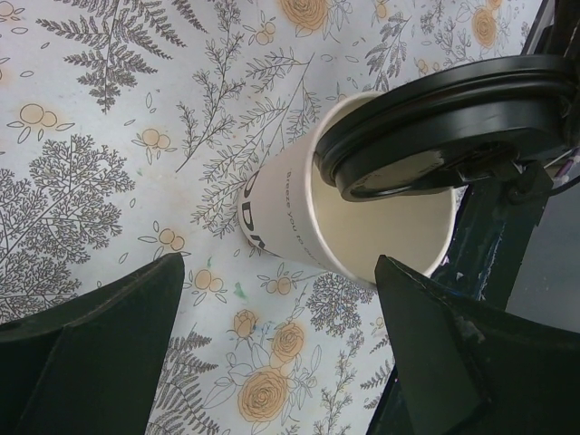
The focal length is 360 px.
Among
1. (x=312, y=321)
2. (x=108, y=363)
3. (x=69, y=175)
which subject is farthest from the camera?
(x=312, y=321)

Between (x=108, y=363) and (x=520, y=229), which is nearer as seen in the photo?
(x=108, y=363)

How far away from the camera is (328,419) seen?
284 millimetres

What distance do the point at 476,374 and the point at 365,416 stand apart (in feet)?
0.88

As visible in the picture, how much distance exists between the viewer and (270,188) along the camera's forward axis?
0.560ft

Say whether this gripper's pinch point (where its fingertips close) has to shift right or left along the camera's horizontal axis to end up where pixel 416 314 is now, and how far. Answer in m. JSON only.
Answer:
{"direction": "right", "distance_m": 0.041}

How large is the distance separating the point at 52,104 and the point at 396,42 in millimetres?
267

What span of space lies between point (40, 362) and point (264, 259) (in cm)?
19.2

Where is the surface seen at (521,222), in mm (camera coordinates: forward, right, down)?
(406, 275, 2)

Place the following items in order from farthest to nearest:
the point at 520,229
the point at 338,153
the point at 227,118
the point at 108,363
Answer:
1. the point at 520,229
2. the point at 227,118
3. the point at 338,153
4. the point at 108,363

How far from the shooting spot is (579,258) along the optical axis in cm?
48.1

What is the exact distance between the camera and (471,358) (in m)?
0.07

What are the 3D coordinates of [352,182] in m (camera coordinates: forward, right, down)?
(0.125, 0.025, -0.013)

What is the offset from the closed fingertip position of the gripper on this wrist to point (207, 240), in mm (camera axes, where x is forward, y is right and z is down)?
(83, -48, -5)

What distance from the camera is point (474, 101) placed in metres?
0.10

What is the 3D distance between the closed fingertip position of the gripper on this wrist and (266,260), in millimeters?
105

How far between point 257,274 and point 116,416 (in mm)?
161

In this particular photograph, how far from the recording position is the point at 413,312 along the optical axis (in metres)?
0.11

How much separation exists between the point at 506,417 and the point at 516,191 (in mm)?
400

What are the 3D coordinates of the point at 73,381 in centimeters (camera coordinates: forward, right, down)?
(7.3, -4.3, 3.3)

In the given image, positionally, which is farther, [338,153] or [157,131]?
[157,131]

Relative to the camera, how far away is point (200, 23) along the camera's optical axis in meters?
0.23

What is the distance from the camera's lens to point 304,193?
132 millimetres

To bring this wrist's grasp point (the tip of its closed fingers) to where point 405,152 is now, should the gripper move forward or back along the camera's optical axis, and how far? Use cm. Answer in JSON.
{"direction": "back", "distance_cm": 4.1}

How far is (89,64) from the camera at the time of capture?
19.7cm

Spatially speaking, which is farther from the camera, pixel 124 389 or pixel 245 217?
pixel 245 217

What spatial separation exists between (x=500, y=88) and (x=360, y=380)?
0.871 feet
